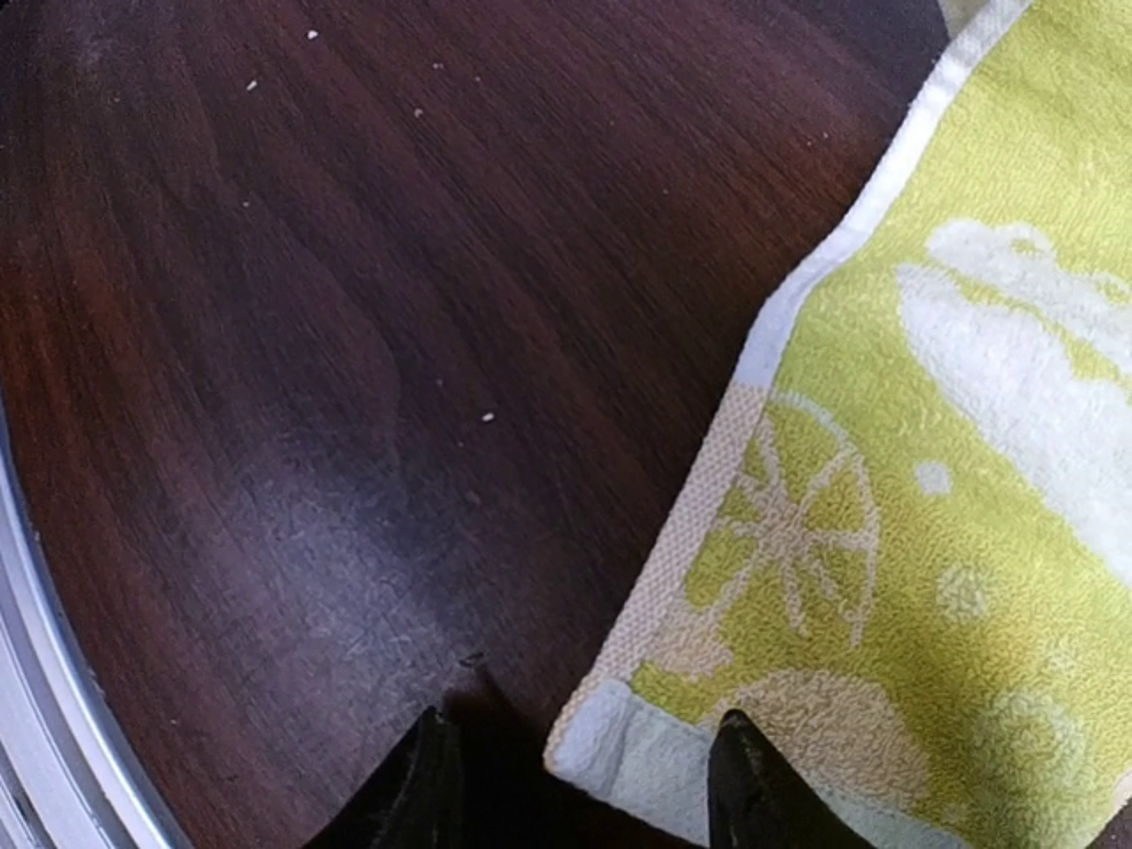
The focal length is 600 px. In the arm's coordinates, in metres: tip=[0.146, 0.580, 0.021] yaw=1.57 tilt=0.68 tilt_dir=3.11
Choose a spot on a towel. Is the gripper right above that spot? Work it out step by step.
Towel: pixel (887, 573)
Going straight down, the gripper lands at: (584, 742)
Gap right in the picture ~ 0.051 m
Gap up in the picture ~ 0.027 m
Picture right, in the arm's axes = (cos(yaw), sin(yaw)) = (cos(1.57), sin(1.57)) = (0.001, 1.000)
Picture up, in the arm's axes = (-sin(yaw), cos(yaw)) = (-1.000, 0.001)
Move = gap right * picture right + gap up * picture up = 0.051 * (0.001, 1.000) + 0.027 * (-1.000, 0.001) = (-0.027, 0.051) m
Target = tip + move = (0.146, 0.580) + (-0.027, 0.051) = (0.119, 0.631) m
Distance to move = sqrt((-0.027)**2 + 0.051**2) = 0.058 m
Lined up (within 0.02 m)? 0.058 >= 0.02, so no
